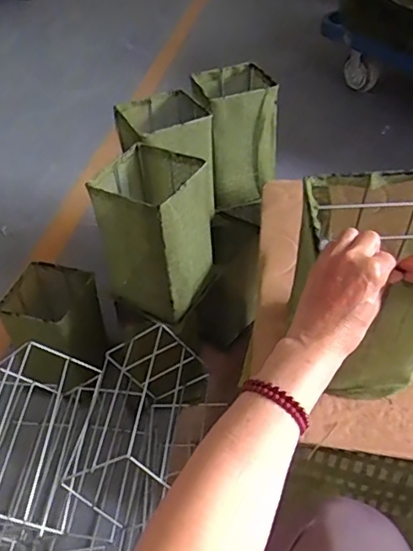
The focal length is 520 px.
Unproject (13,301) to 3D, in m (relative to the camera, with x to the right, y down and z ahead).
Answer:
(-0.361, 0.048, 0.962)

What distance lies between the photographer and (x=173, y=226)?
0.77m

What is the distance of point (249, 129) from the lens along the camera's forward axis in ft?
3.32

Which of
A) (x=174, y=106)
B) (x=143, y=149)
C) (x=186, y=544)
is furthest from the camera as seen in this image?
(x=174, y=106)

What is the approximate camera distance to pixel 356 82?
1881 millimetres

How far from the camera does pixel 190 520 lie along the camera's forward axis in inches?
13.48

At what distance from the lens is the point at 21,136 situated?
72.77 inches

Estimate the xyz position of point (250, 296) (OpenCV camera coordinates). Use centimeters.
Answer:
(9.2, 4.4, 112.5)

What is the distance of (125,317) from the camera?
2.973ft

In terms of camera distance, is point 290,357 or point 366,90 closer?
point 290,357

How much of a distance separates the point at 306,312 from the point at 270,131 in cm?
65.1

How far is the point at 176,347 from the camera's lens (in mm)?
875

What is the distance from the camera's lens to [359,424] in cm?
66.1

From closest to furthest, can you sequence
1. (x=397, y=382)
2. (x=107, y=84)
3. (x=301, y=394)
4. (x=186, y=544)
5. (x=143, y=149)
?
(x=186, y=544) < (x=301, y=394) < (x=397, y=382) < (x=143, y=149) < (x=107, y=84)

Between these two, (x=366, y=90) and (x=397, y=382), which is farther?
(x=366, y=90)

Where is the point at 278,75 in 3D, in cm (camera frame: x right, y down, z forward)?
(28.2, -79.0, 205.0)

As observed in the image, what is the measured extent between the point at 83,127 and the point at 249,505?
1629 mm

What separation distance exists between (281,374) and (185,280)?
448 millimetres

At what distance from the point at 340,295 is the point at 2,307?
2.304ft

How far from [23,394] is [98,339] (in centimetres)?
17.5

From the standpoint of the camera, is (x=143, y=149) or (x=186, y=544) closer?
(x=186, y=544)

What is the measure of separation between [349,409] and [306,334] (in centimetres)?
27.3

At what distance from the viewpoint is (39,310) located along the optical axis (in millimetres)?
1051
